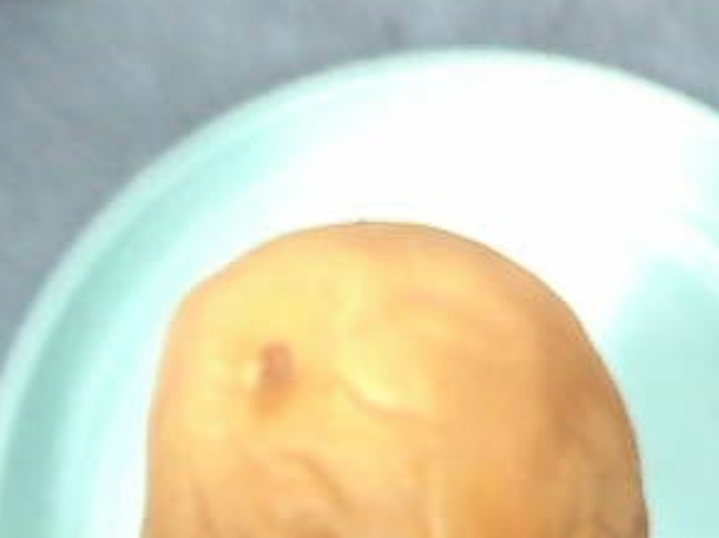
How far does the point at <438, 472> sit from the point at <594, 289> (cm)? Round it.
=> The distance separating the point at <594, 289> and the point at <438, 472> is roughly 17 centimetres.
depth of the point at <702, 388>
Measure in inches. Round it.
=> The camera is separated from the point at <702, 388> by 9 inches.
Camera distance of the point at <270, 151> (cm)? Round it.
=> The range from the camera to the point at <270, 151> is 26 centimetres.
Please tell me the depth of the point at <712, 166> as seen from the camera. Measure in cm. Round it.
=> The point at <712, 166> sits 24 centimetres from the camera.
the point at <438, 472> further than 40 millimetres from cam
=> Yes.
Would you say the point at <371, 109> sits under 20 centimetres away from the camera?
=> No.
